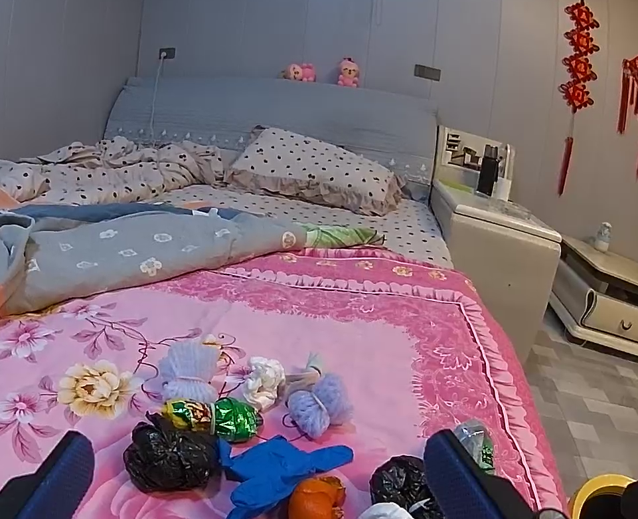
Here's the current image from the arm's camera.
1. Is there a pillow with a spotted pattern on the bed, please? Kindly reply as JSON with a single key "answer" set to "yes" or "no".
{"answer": "yes"}
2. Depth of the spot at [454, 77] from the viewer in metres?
2.25 m
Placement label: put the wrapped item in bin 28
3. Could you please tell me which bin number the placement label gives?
The label gives bin number 28.
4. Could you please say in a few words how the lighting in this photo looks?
Fairly soft and even indoor light
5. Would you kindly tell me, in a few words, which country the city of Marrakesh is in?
Morocco
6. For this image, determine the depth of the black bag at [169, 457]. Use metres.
0.28 m
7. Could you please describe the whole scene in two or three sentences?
This is a bedroom with a large bed covered in pink floral and polka-dot bedding, with small items such as crumpled black plastic, shiny wrappers and soft bundles scattered near its foot. A pale bedside cabinet stands to the right of the bed, with a lower cabinet beyond it. Red ornaments hang on the panelled wall, and two dark gripper fingers show at the bottom edge.
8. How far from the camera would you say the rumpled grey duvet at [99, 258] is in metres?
0.73 m
